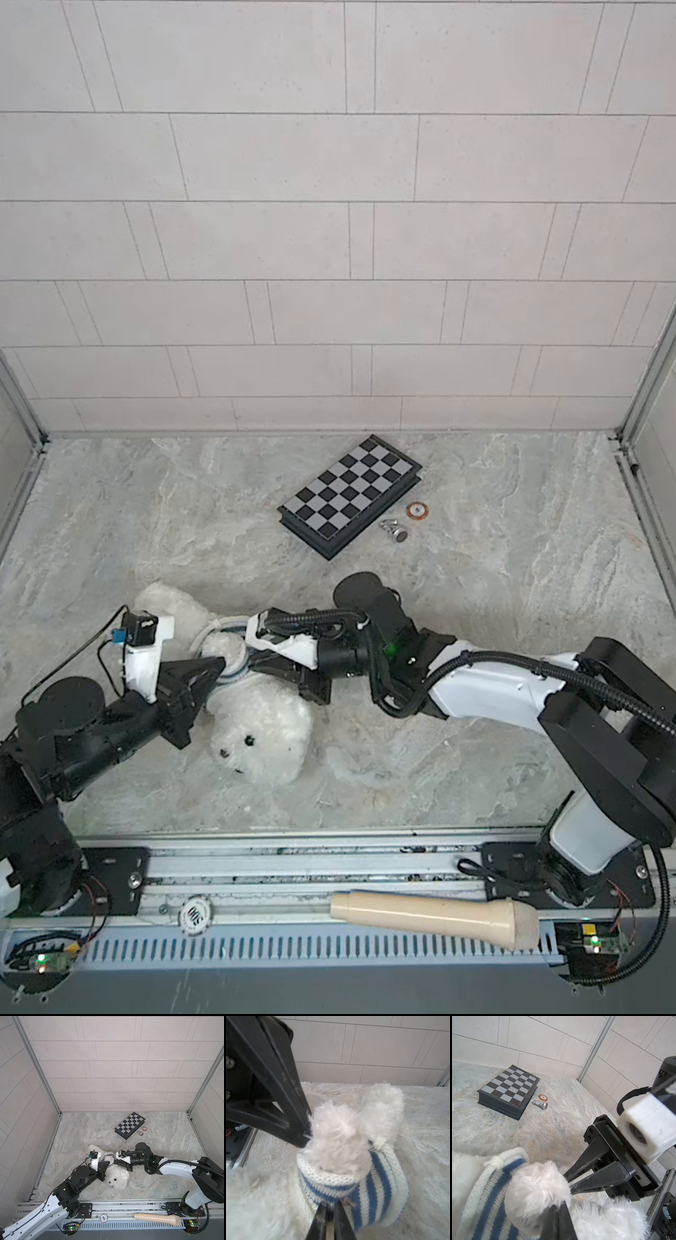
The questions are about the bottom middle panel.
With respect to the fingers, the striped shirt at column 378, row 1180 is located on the right.
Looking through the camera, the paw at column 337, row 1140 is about 7.1 centimetres away.
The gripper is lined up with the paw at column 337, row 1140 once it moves 0.7 centimetres right and 5.4 centimetres up.
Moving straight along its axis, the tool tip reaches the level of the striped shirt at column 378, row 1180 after 1.8 centimetres.
